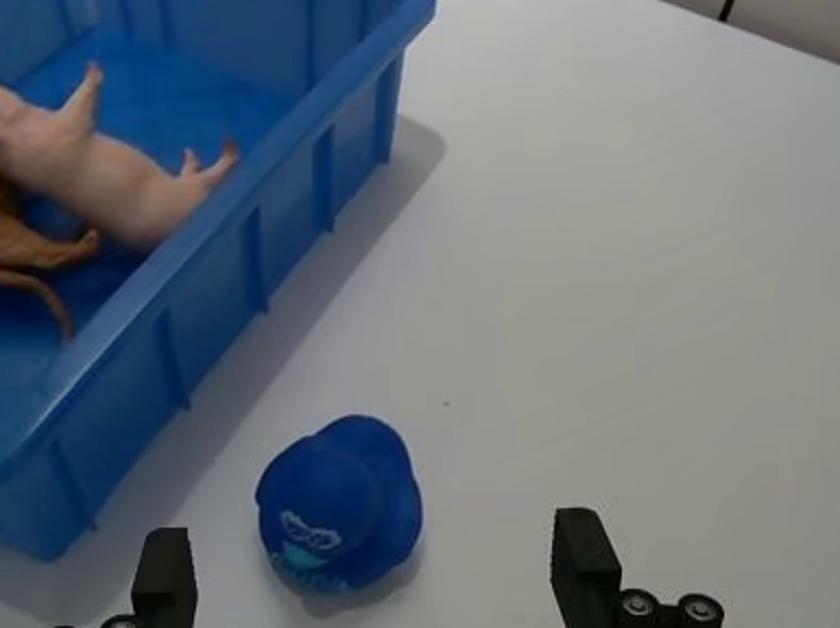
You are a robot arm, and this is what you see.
Query: How wide is the small round blue doll at (339, 504) where the fingers would close on it? Round it.
Result: About 2 in.
Query: For my depth test, please say which of the bright blue rectangular plastic box and the small round blue doll at (339, 504) is the farther object.
Result: The bright blue rectangular plastic box.
Query: Give me the depth of the pink pig-like doll at (88, 164). Round it.
Result: About 11 in.
